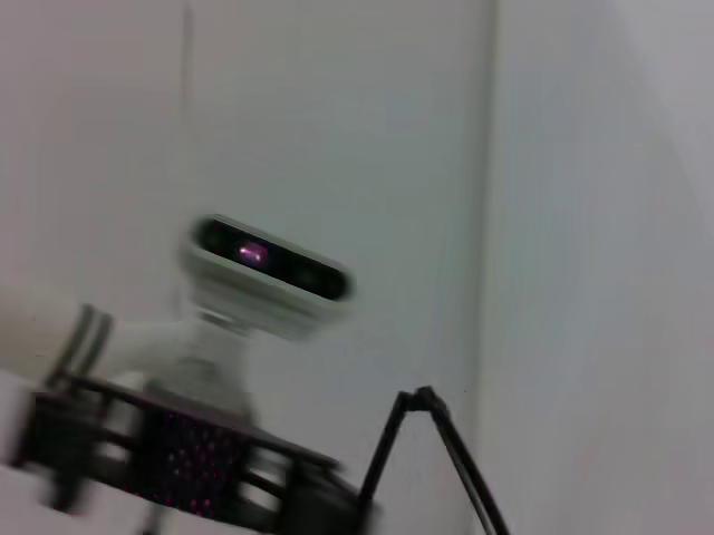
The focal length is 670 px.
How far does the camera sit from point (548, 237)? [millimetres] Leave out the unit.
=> 677
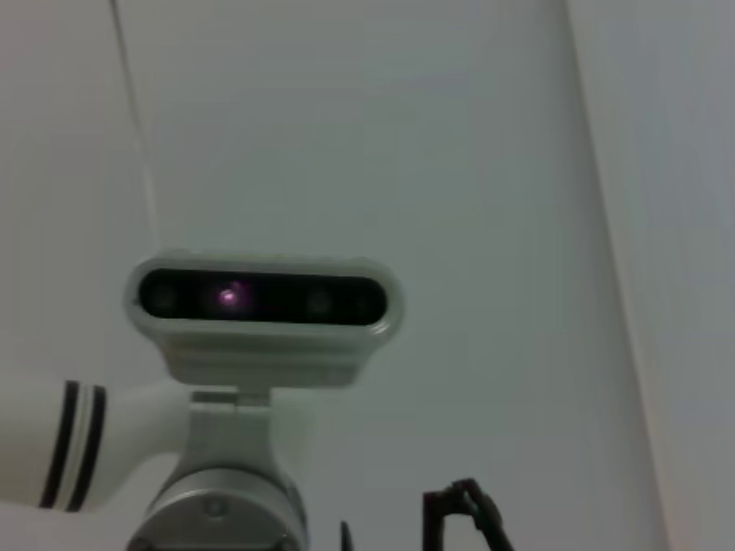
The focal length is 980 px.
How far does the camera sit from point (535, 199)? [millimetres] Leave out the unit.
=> 793
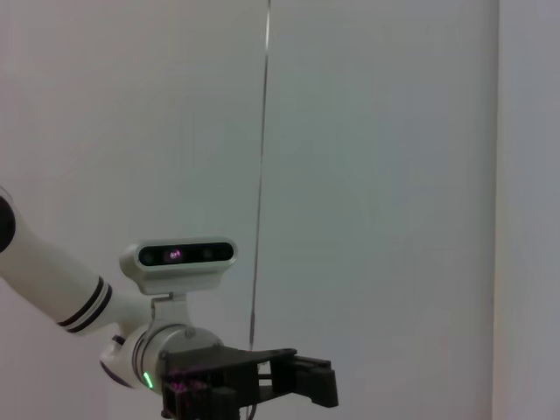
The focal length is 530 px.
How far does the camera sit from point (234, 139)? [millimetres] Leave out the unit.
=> 732
